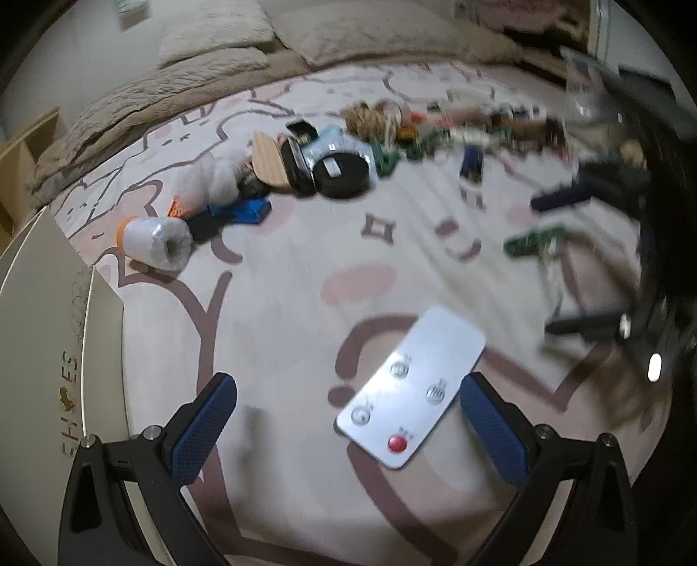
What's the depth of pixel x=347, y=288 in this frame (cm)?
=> 16.3cm.
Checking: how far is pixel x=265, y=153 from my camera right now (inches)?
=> 8.9in.
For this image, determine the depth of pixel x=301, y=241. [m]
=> 0.189m.
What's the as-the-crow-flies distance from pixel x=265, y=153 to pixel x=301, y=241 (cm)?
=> 11.9cm.
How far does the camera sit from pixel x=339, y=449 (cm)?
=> 11.2cm.
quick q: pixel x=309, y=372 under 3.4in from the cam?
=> No.
